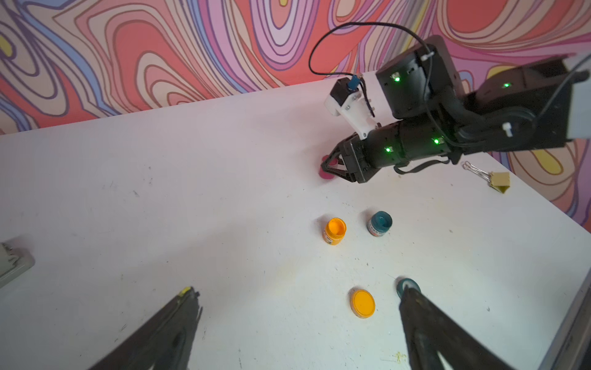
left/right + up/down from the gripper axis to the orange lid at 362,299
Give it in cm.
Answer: 9.3 cm right / 18.4 cm down
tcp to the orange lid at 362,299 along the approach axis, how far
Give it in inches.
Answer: approx. 5.0 in
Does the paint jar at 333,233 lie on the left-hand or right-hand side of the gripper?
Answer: right
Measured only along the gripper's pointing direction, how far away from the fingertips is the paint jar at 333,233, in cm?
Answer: approx. 19.9 cm
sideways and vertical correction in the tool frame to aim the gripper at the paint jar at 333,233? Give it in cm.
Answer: 5.9 cm right / 13.1 cm down
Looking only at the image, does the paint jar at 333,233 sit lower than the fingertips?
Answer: no
